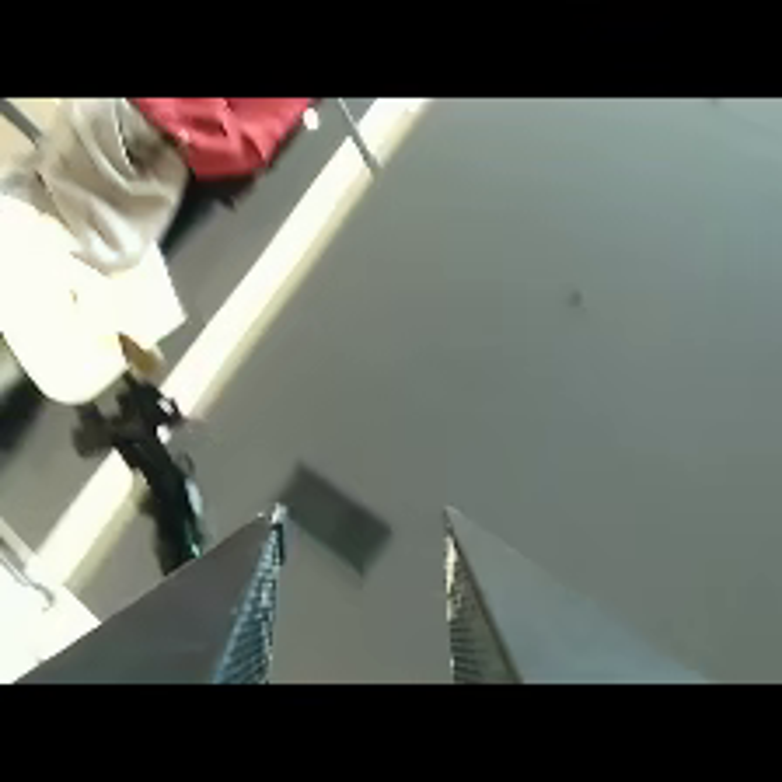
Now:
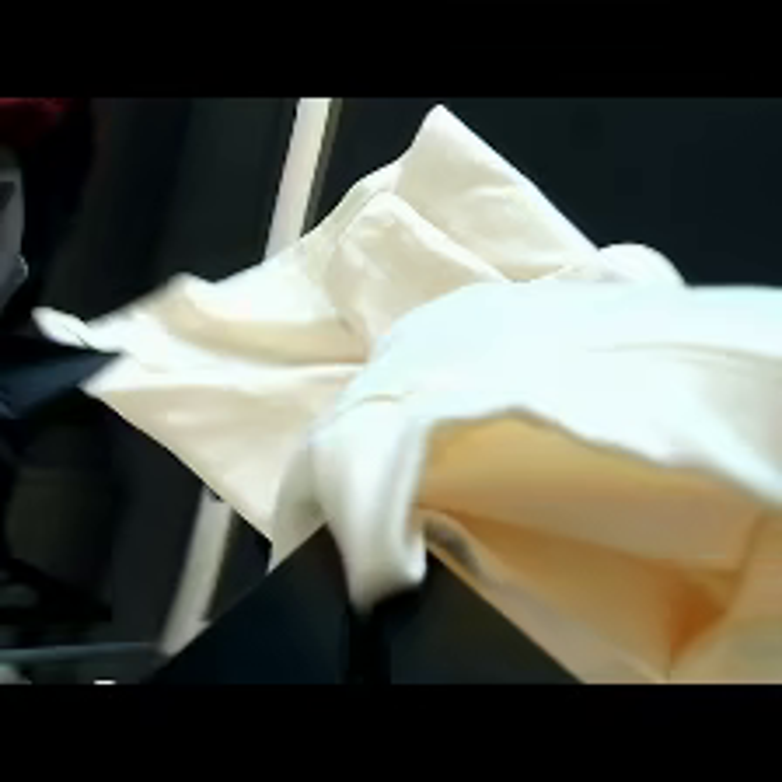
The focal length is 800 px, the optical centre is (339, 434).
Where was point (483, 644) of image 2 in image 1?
on the gripper
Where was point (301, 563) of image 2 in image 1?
on the gripper
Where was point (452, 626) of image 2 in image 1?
on the gripper
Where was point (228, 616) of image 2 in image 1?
on the gripper
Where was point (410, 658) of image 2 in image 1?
on the gripper
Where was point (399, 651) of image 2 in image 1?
on the gripper
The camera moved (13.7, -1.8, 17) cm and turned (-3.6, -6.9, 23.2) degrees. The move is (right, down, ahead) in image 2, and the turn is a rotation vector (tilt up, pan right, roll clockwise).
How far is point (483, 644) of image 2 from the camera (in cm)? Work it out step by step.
Same point in image 1: it moves with the camera, so can't triangulate
Estimated depth ≈ 10.8 cm
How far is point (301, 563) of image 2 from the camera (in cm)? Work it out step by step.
Same point in image 1: it moves with the camera, so can't triangulate
Estimated depth ≈ 13.4 cm
